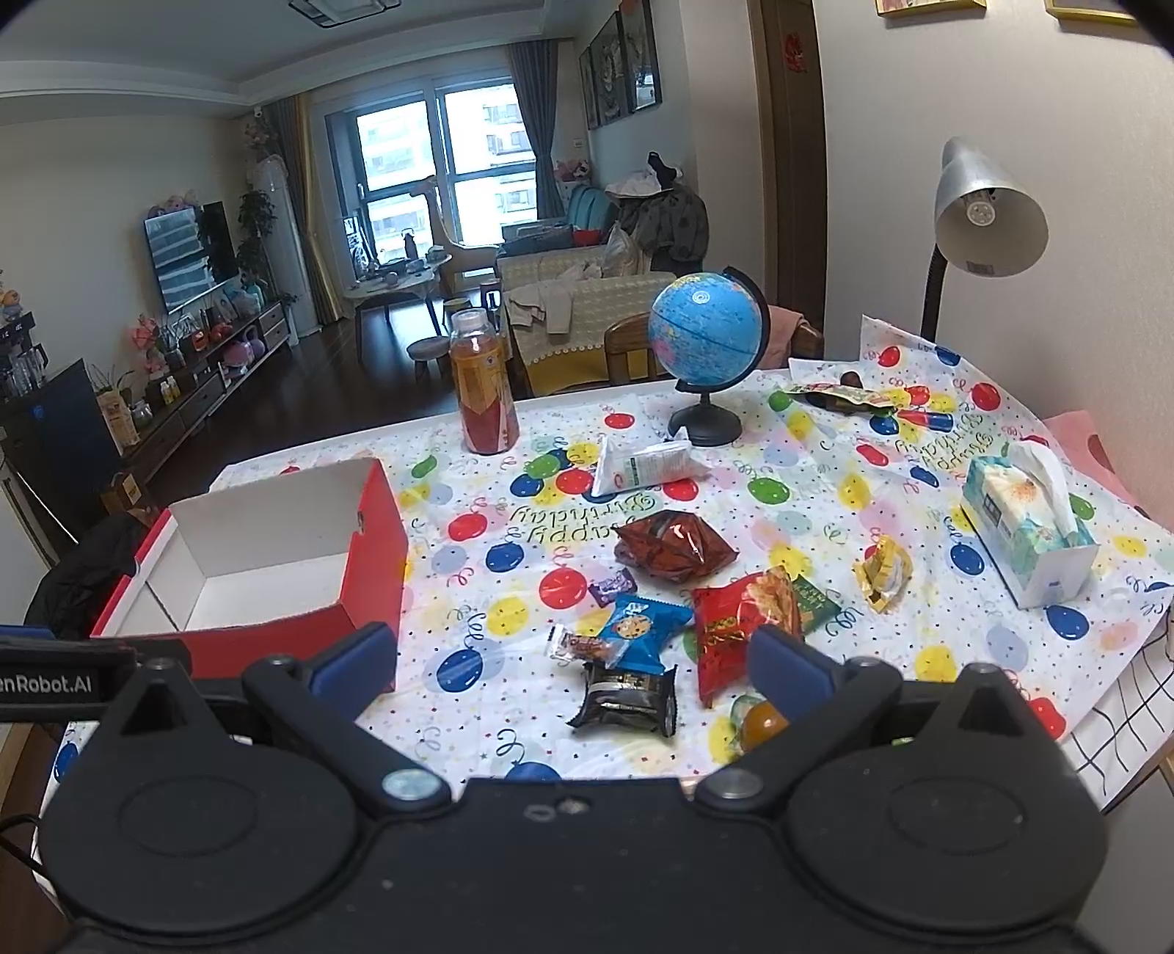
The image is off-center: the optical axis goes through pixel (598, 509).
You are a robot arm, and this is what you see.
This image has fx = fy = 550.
<question>Using the camera axes x right, y forward, z up, what are the x, y, z coordinates of the orange jelly cup in centimetres?</question>
<answer>(12.6, 33.0, -15.0)</answer>
<question>Report the vector from the camera to the desk lamp as three numbers in centimetres, with axes x right, y forward, z up.</question>
<answer>(45.1, 41.5, 31.6)</answer>
<question>Write the position of the globe relative to the camera as x, y, z, in centimetres, using the axes x right, y forward, z up.</question>
<answer>(14.4, 58.0, 18.8)</answer>
<question>how far is the drink bottle from the camera along each axis (x right, y forward, z up)? give three numbers in centimetres.</question>
<answer>(-11.7, 67.3, 13.4)</answer>
